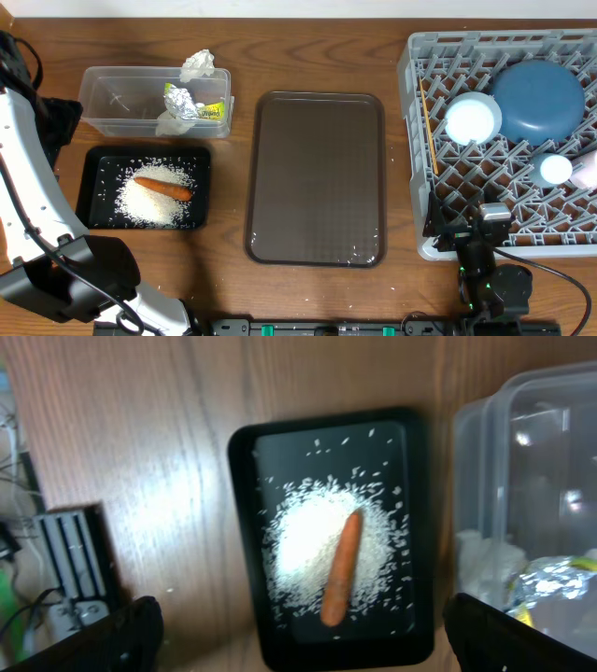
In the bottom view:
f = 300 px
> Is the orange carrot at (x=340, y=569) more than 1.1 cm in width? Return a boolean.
true
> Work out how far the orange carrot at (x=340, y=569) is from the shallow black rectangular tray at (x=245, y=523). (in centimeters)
12
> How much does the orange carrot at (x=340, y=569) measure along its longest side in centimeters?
13
